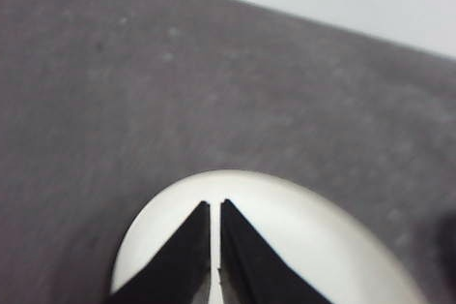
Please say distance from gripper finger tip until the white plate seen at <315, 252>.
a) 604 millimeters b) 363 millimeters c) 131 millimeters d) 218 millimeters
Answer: d)
